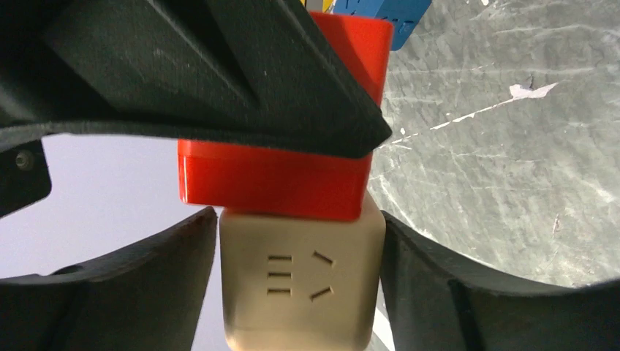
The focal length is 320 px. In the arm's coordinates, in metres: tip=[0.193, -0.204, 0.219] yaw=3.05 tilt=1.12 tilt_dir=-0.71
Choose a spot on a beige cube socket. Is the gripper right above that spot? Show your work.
Beige cube socket: at (300, 263)
Where the gripper would land: (527, 156)
Gap right in the image ≈ 0.040 m, after correcting for the viewing angle (in raw pixels, the point is left of the landing spot)
Gap up in the image ≈ 0.004 m
Image right, in the arm's axes = (cos(yaw), sin(yaw)) = (cos(3.05), sin(3.05)) = (-0.996, 0.091)
Image up, in the arm's axes = (-sin(yaw), cos(yaw)) = (-0.091, -0.996)
Move = gap right · image right + gap up · image up = 0.040 · (-0.996, 0.091) + 0.004 · (-0.091, -0.996) = (-0.040, 0.000) m
Goal = tip + move = (0.193, -0.204) + (-0.040, 0.000) = (0.153, -0.204) m
Distance to move = √((-0.040)² + 0.000²) = 0.040 m
Lined up (within 0.02 m)? 0.040 ≥ 0.02, so no
